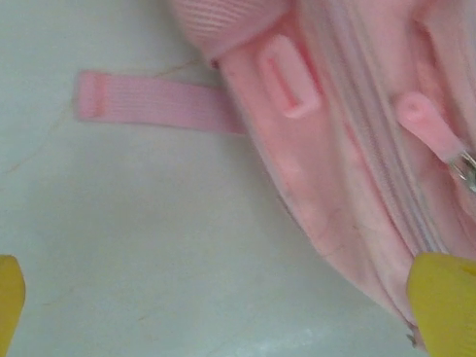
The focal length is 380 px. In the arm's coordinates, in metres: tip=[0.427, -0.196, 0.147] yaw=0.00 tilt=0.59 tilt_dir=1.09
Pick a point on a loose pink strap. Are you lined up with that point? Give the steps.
Loose pink strap: at (152, 104)
Going straight down, the gripper lands at: (149, 209)
Error right in the image ≈ 0.002 m
Error up in the image ≈ 0.058 m
Image right, in the arm's axes = (cos(yaw), sin(yaw)) = (cos(0.00), sin(0.00)) = (1.000, 0.000)
Image up, in the arm's axes = (-sin(yaw), cos(yaw)) = (0.000, 1.000)
Move = error right * image right + error up * image up = 0.002 * (1.000, 0.000) + 0.058 * (0.000, 1.000) = (0.002, 0.058) m
Target = tip + move = (0.427, -0.196) + (0.002, 0.058) = (0.429, -0.138) m
Distance to move = sqrt(0.002^2 + 0.058^2) = 0.058 m
Lined up (within 0.02 m)? 0.058 >= 0.02, so no
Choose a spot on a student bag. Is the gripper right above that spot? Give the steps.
Student bag: at (363, 93)
Going straight down, the gripper lands at: (149, 209)
Error right in the image ≈ 0.076 m
Error up in the image ≈ 0.053 m
Image right, in the arm's axes = (cos(yaw), sin(yaw)) = (cos(0.00), sin(0.00)) = (1.000, 0.000)
Image up, in the arm's axes = (-sin(yaw), cos(yaw)) = (0.000, 1.000)
Move = error right * image right + error up * image up = 0.076 * (1.000, 0.000) + 0.053 * (0.000, 1.000) = (0.076, 0.053) m
Target = tip + move = (0.427, -0.196) + (0.076, 0.053) = (0.503, -0.143) m
Distance to move = sqrt(0.076^2 + 0.053^2) = 0.093 m
Lined up (within 0.02 m)? 0.093 >= 0.02, so no
